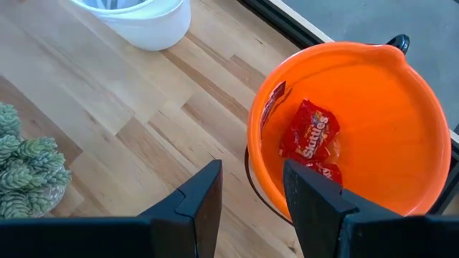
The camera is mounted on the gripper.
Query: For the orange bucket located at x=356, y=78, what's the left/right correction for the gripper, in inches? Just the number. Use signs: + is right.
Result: 4.4
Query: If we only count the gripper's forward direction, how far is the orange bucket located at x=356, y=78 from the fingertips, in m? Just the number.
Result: 0.140
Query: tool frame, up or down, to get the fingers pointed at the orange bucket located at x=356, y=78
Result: up
